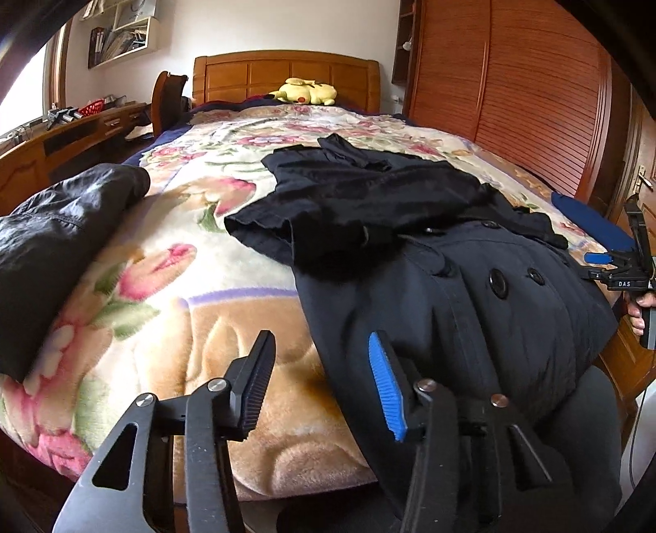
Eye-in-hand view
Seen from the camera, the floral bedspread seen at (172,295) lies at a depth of 16.0 centimetres.
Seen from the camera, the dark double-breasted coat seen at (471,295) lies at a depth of 14.4 centimetres.
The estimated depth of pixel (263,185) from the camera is 35.7 centimetres.
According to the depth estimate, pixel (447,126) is 112.9 centimetres from the camera.
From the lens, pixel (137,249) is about 21.4 centimetres away.
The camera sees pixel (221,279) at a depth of 17.4 centimetres.
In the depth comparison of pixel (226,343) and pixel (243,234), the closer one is pixel (226,343).
